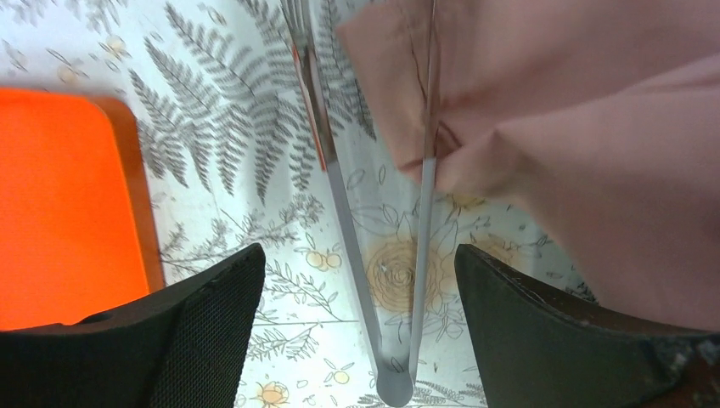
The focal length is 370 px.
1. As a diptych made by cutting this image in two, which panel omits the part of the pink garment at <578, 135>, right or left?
Left
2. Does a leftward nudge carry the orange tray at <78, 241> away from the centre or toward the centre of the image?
Away from the centre
